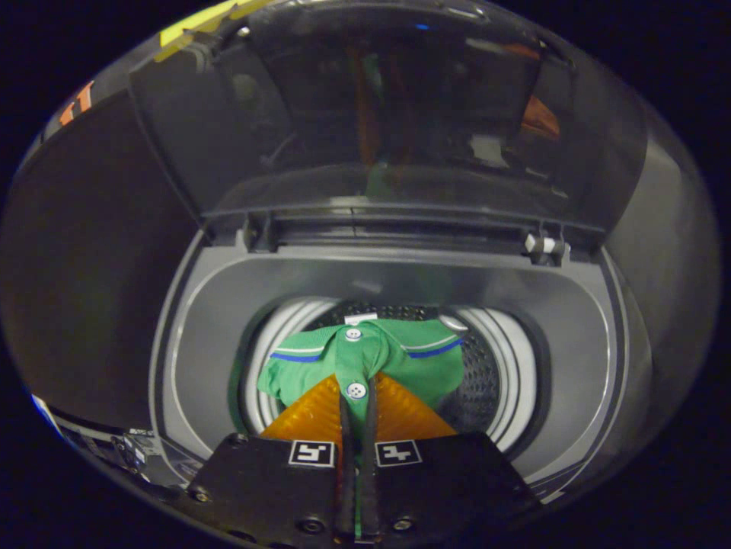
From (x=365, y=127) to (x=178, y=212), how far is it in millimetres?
245

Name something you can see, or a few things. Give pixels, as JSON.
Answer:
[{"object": "green polo shirt", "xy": [415, 358]}, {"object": "white pin", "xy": [546, 245]}, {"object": "washing machine drum", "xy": [514, 374]}]

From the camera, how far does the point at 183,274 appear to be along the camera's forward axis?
0.173 meters

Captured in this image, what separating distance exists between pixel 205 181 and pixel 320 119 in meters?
0.119

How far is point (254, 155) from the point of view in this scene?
0.488 feet

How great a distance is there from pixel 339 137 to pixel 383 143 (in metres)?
0.030

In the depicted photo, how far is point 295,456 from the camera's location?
0.171ft

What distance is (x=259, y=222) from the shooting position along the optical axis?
187mm

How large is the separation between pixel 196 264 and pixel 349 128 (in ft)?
0.589

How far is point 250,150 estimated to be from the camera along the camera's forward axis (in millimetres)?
145

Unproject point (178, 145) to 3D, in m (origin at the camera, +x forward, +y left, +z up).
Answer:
(0.128, 0.155, 0.125)

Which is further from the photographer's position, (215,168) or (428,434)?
(215,168)

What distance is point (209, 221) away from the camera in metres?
0.196

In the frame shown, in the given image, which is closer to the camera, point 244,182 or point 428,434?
point 428,434

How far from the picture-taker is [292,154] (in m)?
0.150

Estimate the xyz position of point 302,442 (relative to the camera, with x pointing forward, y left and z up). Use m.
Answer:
(0.060, 0.021, -0.064)

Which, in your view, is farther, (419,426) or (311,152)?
(311,152)

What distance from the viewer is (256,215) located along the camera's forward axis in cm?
18.7
